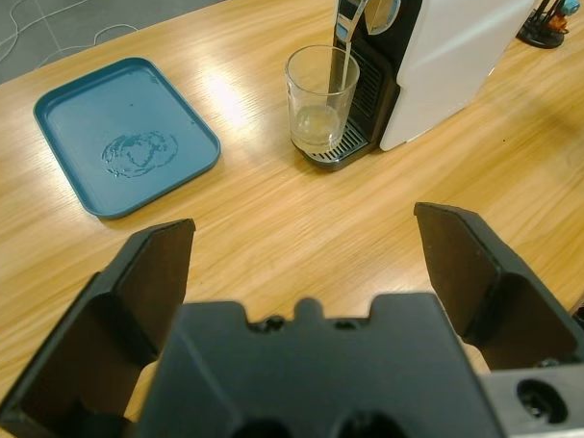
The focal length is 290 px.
Could you figure out which of pixel 275,74 and the tray at 122,136 is farther away?
=> pixel 275,74
Could you figure out which of pixel 428,131 and pixel 89,261 is farther away?
=> pixel 428,131
how far is it the tray at 122,136 to pixel 565,125
=> 629mm
camera to pixel 515,136 distance pls
=> 403mm
depth of pixel 565,125
=> 417mm
What distance separates pixel 551,163 from the camera?
=> 382mm
i need the depth for pixel 16,88
=> 425mm
